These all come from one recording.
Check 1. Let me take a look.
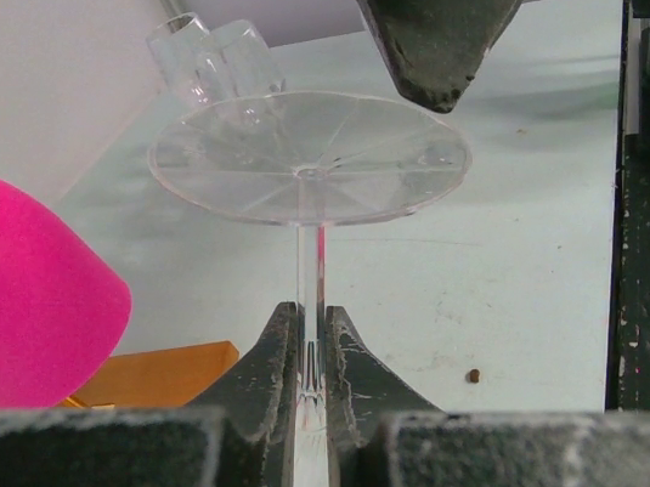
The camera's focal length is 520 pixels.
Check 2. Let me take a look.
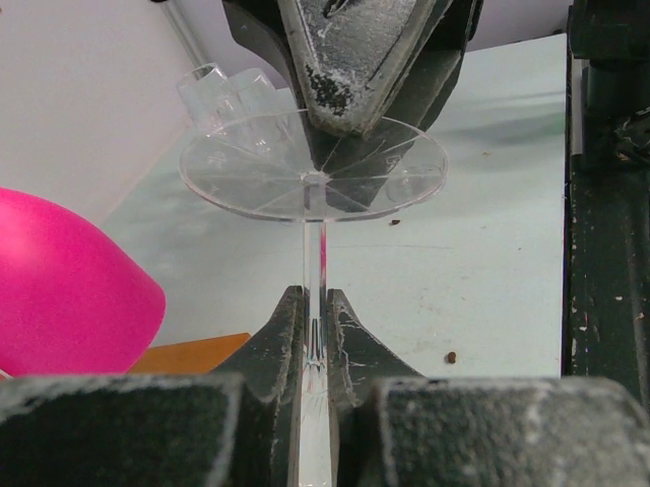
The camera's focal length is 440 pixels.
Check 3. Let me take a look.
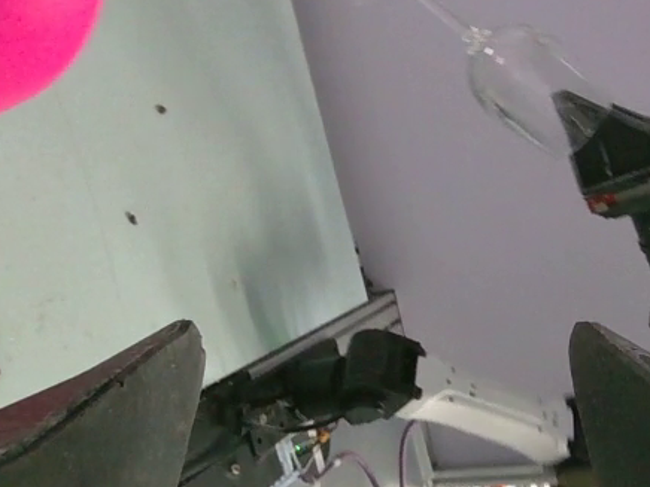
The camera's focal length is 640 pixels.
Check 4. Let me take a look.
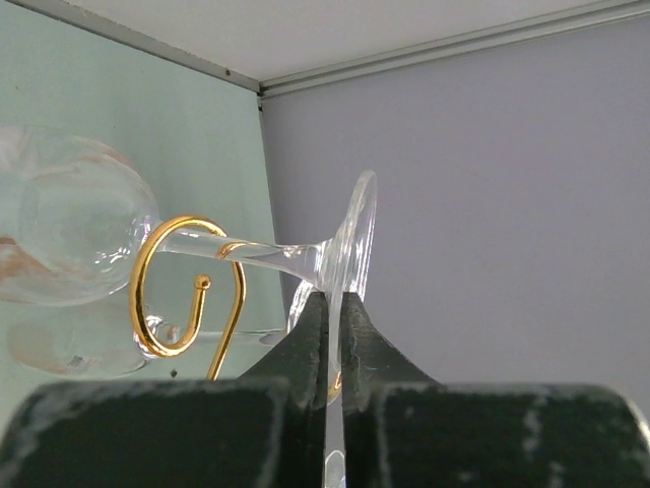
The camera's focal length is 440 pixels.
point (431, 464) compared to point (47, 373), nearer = point (431, 464)
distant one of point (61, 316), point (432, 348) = point (432, 348)
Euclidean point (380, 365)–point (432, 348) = 831 millimetres
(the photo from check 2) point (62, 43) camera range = 718 millimetres
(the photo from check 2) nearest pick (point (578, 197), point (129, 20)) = point (578, 197)
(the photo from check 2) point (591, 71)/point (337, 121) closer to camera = point (337, 121)
